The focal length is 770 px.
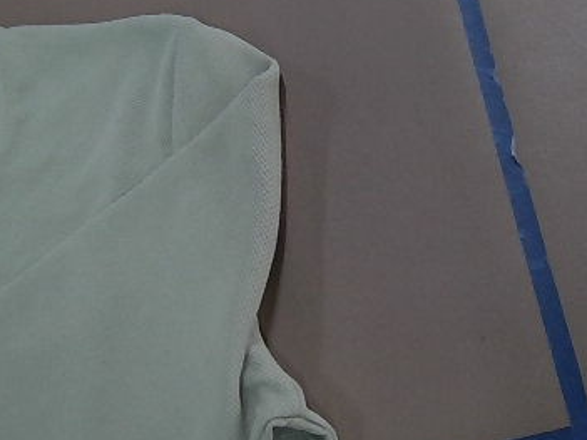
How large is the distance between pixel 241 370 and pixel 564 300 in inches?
6.14

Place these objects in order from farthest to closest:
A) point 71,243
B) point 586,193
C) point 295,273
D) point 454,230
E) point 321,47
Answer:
1. point 71,243
2. point 321,47
3. point 295,273
4. point 454,230
5. point 586,193

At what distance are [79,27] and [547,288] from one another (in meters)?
0.326

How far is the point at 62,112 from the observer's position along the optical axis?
48.8 cm

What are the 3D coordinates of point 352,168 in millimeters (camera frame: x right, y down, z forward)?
(30, -26, 397)

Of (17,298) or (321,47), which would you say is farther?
(17,298)

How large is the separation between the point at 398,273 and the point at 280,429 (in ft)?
0.308

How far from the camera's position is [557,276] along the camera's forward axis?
1.111 feet

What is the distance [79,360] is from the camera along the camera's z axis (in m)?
0.434

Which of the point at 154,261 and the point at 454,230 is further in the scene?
the point at 154,261

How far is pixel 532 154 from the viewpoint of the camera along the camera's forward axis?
358 millimetres

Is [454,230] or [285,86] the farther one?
[285,86]

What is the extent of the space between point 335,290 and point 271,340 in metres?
0.042

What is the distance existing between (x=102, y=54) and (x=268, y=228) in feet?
0.559

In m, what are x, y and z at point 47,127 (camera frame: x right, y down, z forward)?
(-0.146, -0.054, 0.490)

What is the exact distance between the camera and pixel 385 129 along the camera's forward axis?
39.4 cm

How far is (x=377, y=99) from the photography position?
0.400 m

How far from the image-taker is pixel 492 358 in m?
0.342

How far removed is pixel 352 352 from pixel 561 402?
0.334 feet

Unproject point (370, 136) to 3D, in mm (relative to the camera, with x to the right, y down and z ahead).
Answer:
(39, -43, 397)

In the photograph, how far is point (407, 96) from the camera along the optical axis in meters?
0.393

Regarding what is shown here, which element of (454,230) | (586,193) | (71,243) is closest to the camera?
(586,193)

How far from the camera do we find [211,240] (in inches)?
16.21
